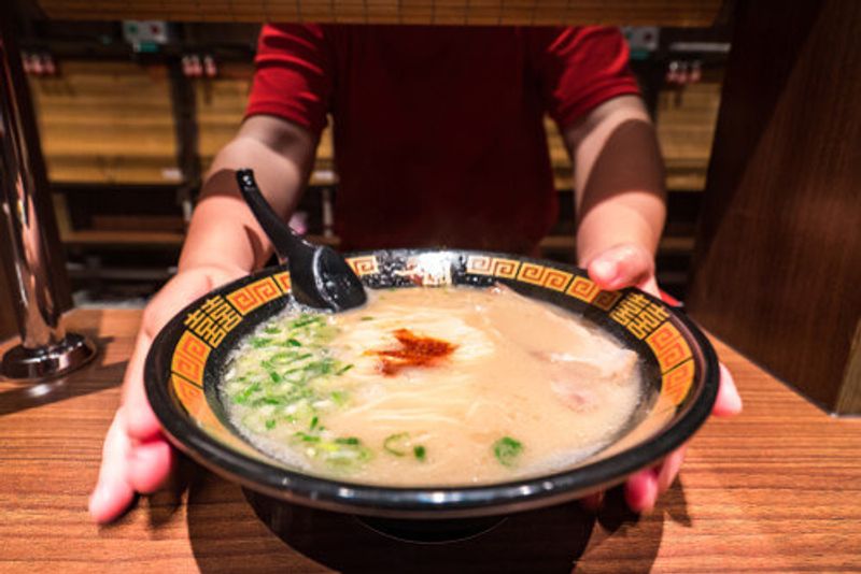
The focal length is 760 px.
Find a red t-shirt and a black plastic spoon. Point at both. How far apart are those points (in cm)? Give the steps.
Red t-shirt: pixel (438, 122), depth ≈ 63.3 cm
Black plastic spoon: pixel (305, 258), depth ≈ 41.7 cm
Difference across the image ≈ 14.3 cm
Depth difference = 63.3 − 41.7 = 21.6 cm
Straight-line distance = √(difference across the image² + depth difference²) = √(14.3² + 21.6²) = 25.9 cm
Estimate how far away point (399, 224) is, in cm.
66.5
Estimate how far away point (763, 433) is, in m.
0.379
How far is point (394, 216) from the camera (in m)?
0.664
